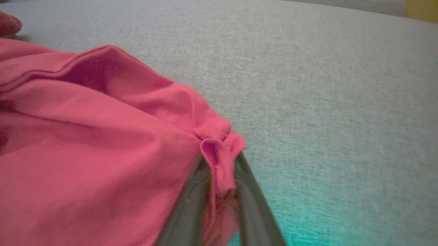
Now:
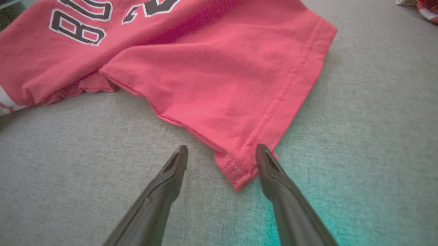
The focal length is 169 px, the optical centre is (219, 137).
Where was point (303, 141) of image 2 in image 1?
moved
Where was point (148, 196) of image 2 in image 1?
on the gripper
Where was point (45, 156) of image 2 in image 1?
out of view
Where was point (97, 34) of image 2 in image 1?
out of view
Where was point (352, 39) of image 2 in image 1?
[380, 169]
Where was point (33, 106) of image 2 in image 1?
out of view
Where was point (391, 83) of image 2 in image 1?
out of view
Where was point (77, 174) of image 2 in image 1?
out of view
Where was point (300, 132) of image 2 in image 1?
moved
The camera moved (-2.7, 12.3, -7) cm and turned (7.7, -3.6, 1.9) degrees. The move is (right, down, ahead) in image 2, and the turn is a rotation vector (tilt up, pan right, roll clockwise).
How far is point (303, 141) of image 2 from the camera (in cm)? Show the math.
Match in image 1: it moved, so can't triangulate
Estimated depth ≈ 10.7 cm
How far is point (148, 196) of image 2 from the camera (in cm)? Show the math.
Match in image 1: it moves with the camera, so can't triangulate
Estimated depth ≈ 7.2 cm
